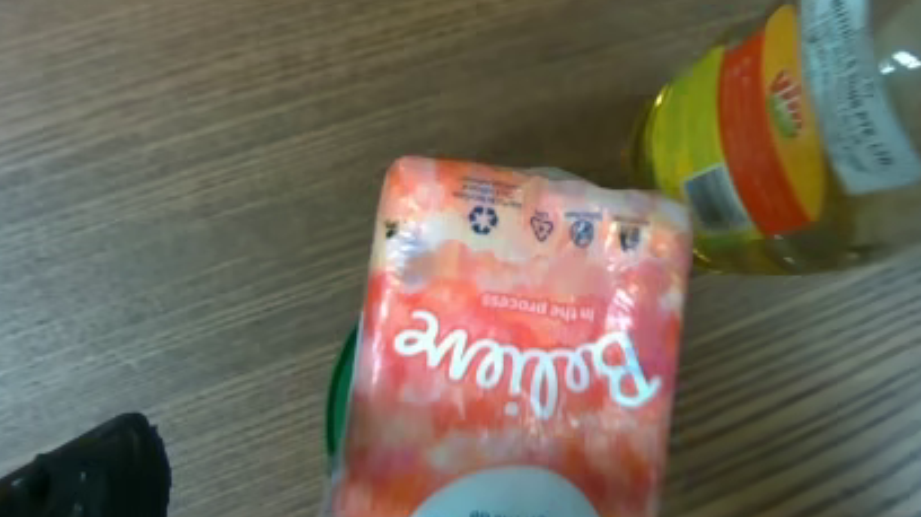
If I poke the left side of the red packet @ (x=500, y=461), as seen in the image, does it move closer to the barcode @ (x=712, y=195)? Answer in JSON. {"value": "yes"}
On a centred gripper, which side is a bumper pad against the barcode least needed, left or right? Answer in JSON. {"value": "left"}
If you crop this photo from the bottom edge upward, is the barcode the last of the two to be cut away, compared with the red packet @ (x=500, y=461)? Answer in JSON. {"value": "yes"}
